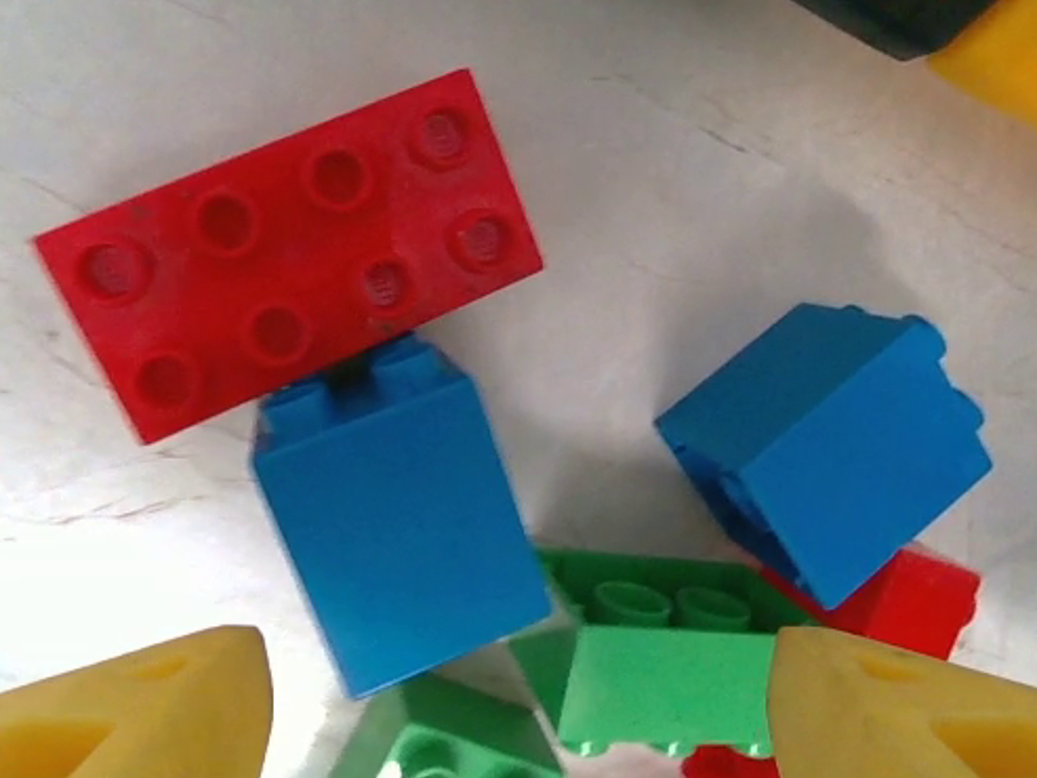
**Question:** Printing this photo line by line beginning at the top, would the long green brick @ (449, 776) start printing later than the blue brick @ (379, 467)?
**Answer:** yes

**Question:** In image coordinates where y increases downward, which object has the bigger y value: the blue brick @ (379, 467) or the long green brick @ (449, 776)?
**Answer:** the long green brick

